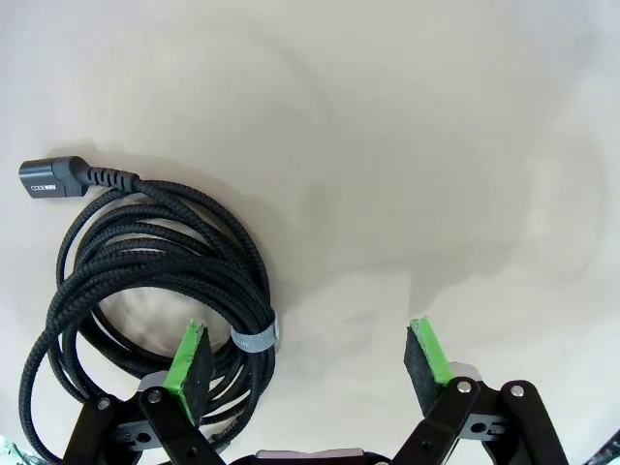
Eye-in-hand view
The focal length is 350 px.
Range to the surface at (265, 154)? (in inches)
5 in or so.
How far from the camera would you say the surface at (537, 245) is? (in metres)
Roughly 0.15 m from the viewpoint.
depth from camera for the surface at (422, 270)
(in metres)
0.15 m from the camera.
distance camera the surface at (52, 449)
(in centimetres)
Depth: 22 cm.
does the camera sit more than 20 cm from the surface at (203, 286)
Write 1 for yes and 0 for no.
0
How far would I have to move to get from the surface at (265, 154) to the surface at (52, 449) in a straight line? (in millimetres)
Roughly 330 mm in a straight line.
